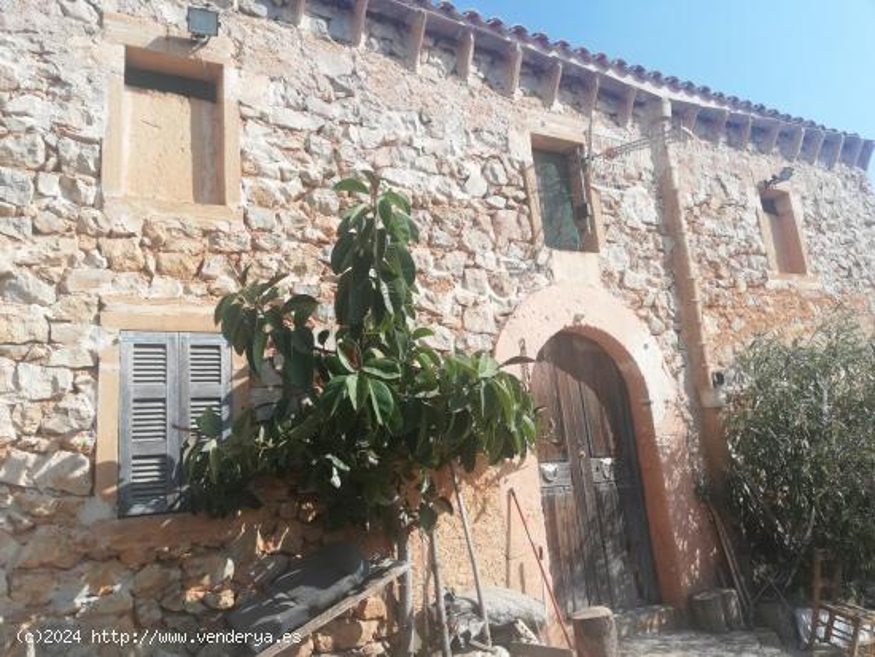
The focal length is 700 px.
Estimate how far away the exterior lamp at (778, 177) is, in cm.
800.8
